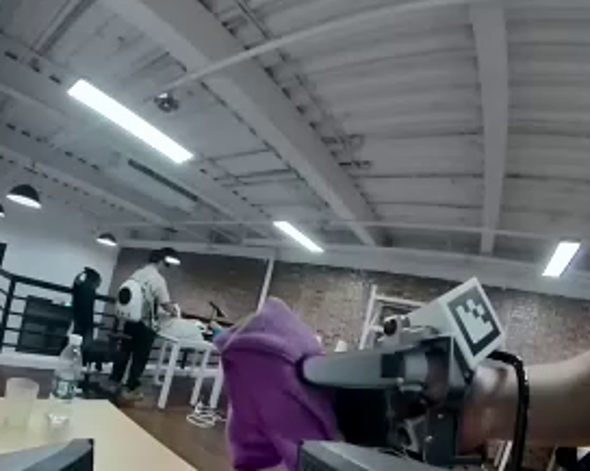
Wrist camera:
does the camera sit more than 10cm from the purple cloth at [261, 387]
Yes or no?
yes
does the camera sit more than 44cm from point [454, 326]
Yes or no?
no
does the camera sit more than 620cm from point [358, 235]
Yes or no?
no
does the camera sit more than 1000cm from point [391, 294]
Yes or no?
no
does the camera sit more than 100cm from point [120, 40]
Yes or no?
yes
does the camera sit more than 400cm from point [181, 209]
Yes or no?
yes
